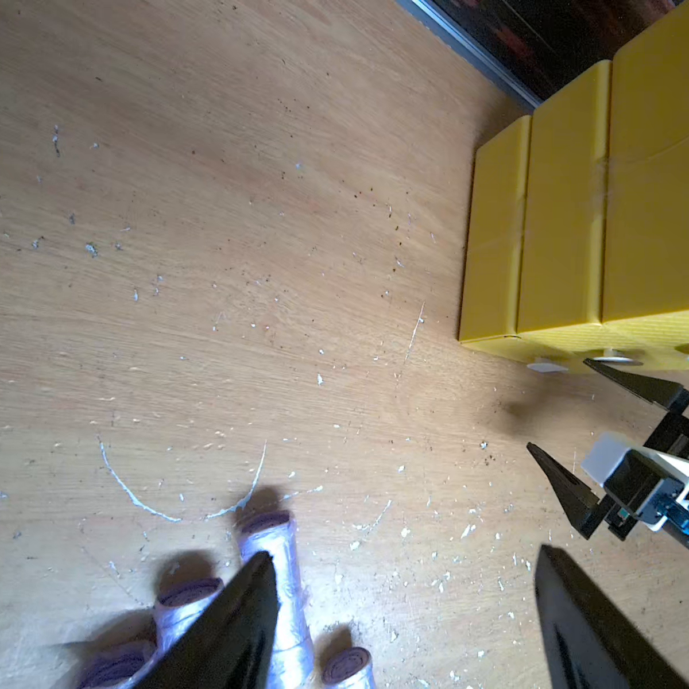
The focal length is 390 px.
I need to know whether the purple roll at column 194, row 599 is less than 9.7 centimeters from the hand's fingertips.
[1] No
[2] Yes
[2] Yes
